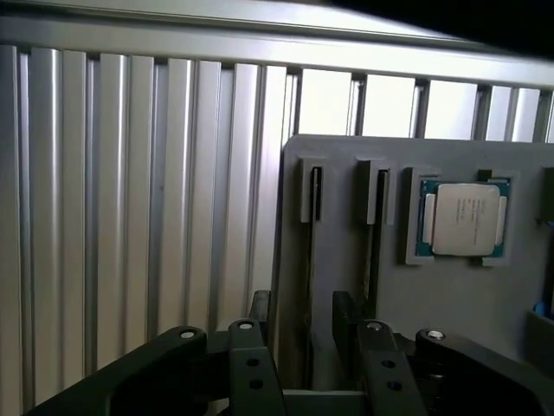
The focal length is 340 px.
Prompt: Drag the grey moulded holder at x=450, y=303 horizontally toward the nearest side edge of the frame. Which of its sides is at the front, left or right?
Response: right

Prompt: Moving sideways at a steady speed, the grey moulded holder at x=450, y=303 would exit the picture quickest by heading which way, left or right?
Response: right

